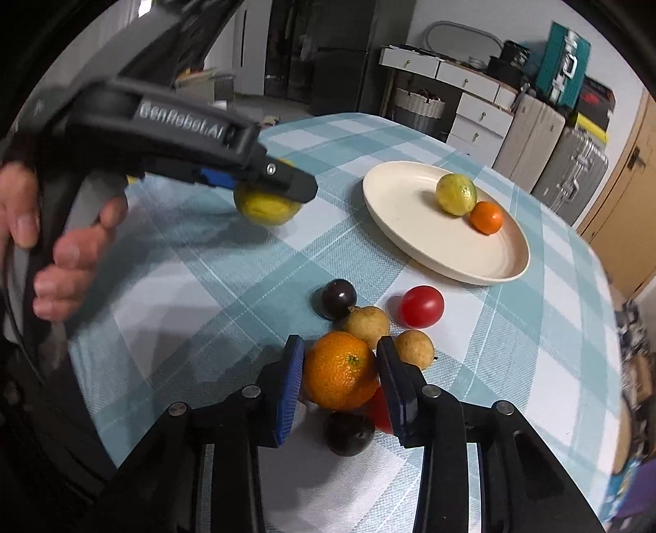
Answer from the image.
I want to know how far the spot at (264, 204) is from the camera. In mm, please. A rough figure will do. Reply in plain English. Close to 131 millimeters.
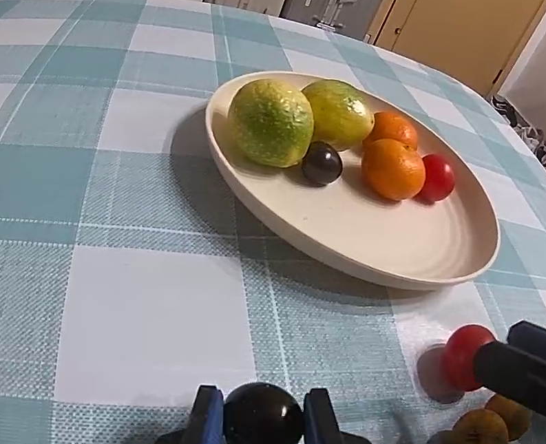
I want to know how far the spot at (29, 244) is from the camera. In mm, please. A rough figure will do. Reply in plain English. Close to 166 millimeters.
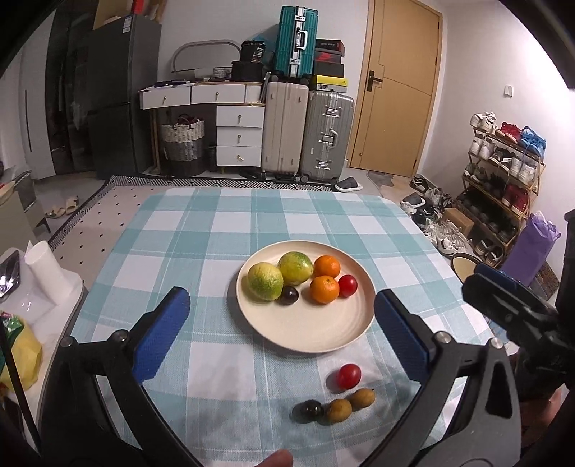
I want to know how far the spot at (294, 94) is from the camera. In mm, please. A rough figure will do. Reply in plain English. Close to 1324 millimeters.
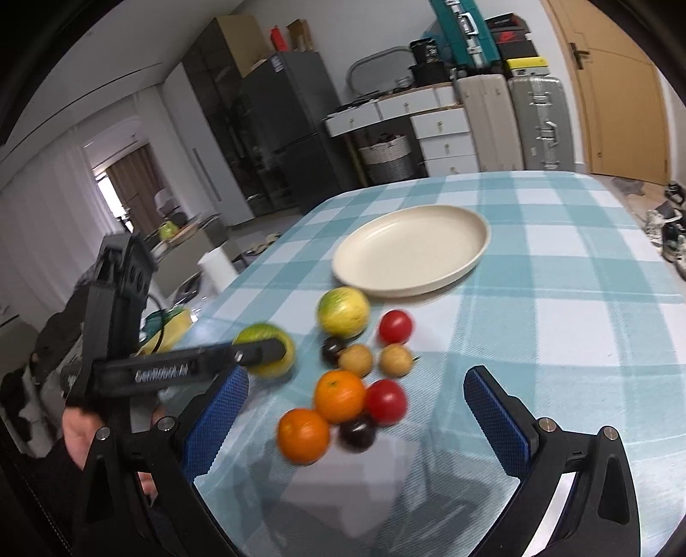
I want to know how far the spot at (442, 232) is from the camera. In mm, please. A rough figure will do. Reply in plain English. Close to 328 millimeters.
